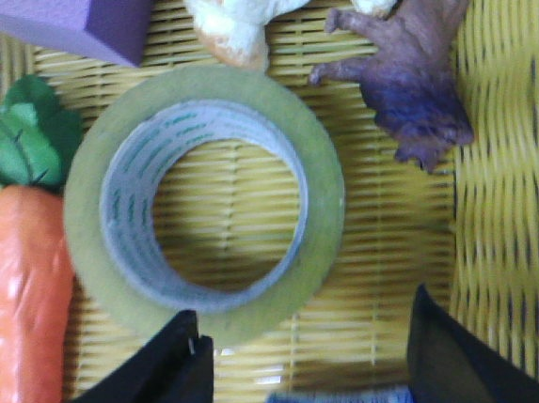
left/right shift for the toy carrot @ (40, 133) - 0.12 meters to the left
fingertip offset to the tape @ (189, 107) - 0.05 meters to the left, 0.05 meters up, 0.09 meters forward
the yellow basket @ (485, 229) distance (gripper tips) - 0.12 meters
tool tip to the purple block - 0.16 meters
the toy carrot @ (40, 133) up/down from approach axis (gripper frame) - 0.03 meters up
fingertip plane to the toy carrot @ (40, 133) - 0.10 meters
